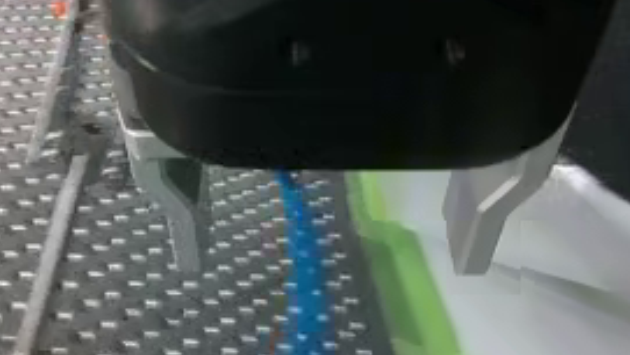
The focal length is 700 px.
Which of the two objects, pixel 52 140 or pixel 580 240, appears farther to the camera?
pixel 580 240

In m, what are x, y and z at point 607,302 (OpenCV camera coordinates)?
(0.229, 0.099, 0.563)

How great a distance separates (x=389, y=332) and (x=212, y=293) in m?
0.109

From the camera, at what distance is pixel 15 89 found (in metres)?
0.439

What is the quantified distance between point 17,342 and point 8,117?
17.5 cm

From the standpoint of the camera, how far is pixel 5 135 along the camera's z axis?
1.319 feet

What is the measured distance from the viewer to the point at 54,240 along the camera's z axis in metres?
0.246

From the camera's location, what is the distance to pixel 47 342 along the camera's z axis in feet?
0.977

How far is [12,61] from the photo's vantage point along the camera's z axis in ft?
1.515

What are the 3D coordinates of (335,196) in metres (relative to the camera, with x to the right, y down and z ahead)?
(0.015, 0.013, 0.506)

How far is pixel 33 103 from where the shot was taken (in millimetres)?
436

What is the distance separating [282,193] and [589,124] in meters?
0.489

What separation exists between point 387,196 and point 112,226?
0.763ft

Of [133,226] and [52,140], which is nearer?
[52,140]

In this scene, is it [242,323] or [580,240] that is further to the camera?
[580,240]

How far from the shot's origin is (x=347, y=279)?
43.2cm

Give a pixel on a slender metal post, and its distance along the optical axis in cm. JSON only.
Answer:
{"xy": [49, 249], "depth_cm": 24.8}

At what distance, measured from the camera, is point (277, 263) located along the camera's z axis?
414 millimetres
